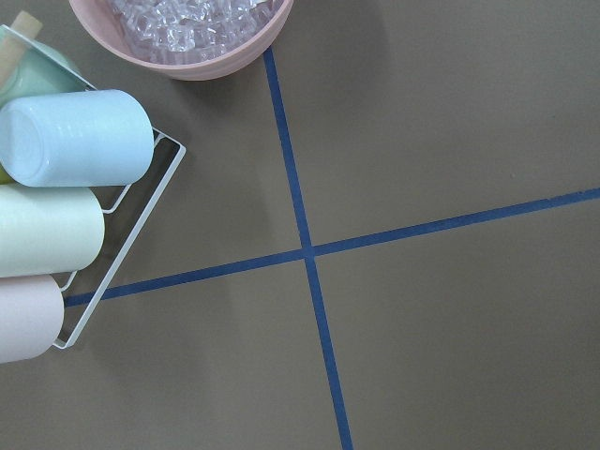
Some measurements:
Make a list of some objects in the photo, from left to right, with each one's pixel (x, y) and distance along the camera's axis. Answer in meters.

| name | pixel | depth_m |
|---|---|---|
| white cup | [31, 307] | 0.326 |
| light blue cup | [93, 138] | 0.308 |
| pink bowl | [96, 16] | 0.364 |
| white metal rack | [169, 153] | 0.432 |
| clear plastic crystal | [178, 32] | 0.372 |

